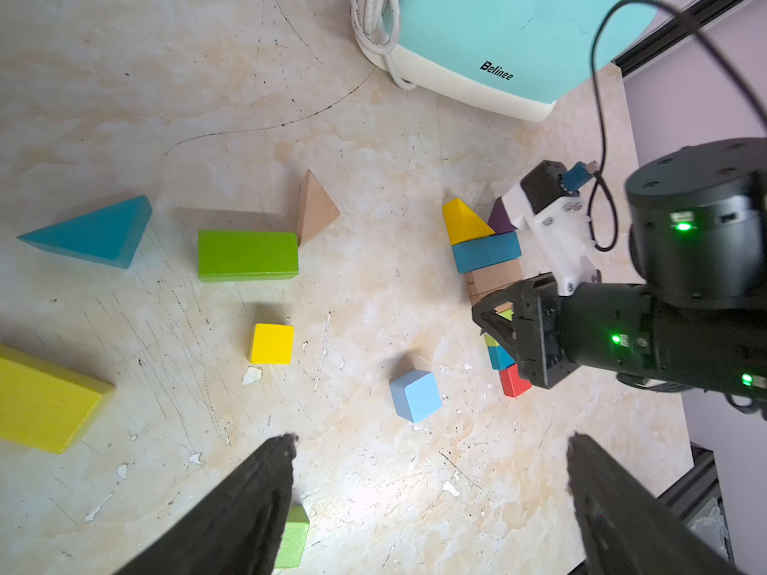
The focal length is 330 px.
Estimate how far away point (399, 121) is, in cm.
33.9
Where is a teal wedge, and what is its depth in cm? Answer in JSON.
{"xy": [89, 235], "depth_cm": 17.9}
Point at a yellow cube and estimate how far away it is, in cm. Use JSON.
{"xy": [270, 342], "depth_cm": 22.2}
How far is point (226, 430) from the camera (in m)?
0.222
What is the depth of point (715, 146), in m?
0.160
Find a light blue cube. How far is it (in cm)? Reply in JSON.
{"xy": [415, 395], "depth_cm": 26.9}
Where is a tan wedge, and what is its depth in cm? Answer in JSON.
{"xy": [314, 209], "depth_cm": 24.8}
